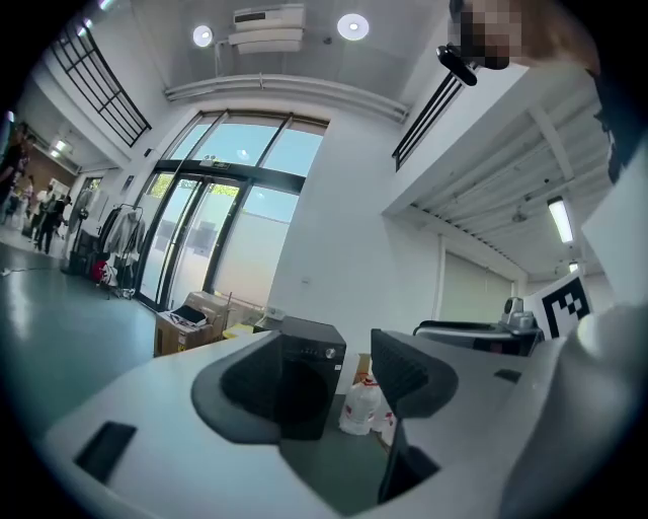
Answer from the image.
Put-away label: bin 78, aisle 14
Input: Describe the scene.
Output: A gripper with two black fingers faces a white-walled room with tall black-framed glass doors and a shiny floor. A dark front-loading appliance stands near the middle, with cardboard boxes and a clothes rack to the left. Several people are in the background at the far left, and part of another person shows at the top right.
Input: What's the camera depth reading for the machine at column 312, row 350? Answer in meters. Just the number.
Output: 0.81
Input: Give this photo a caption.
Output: A robot gripper's view of a bright, high-ceilinged room with tall glass doors and a dark front-loading appliance.
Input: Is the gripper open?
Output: Yes, the gripper is open, with a clear gap between its two black fingers.
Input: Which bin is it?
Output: It goes in bin 78.
